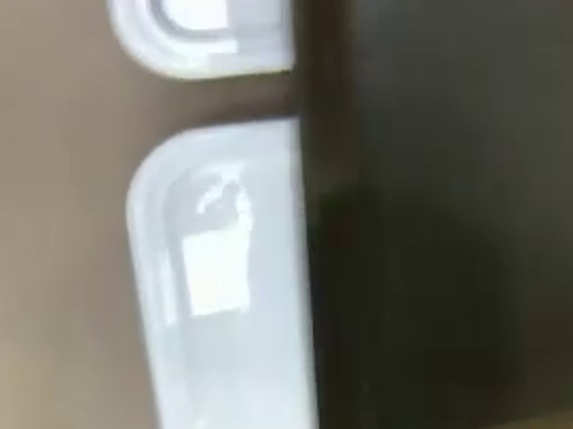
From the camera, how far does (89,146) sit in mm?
431

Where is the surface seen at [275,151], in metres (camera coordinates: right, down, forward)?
(-0.006, -0.035, 0.418)

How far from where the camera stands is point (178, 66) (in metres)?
0.404

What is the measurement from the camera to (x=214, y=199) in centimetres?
43.7

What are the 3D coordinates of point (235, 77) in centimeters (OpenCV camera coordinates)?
(-2.9, -7.8, 42.9)

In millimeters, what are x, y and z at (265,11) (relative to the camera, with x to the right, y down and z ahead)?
(-13, -111, 411)

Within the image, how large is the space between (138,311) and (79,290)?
38mm

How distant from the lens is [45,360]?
45.5cm

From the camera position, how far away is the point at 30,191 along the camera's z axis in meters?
0.434

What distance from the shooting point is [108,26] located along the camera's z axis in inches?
16.44

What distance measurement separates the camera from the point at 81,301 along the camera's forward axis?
17.64 inches

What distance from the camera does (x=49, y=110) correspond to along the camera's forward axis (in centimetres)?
42.5

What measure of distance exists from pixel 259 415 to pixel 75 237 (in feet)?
0.515

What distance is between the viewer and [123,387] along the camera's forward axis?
18.12 inches
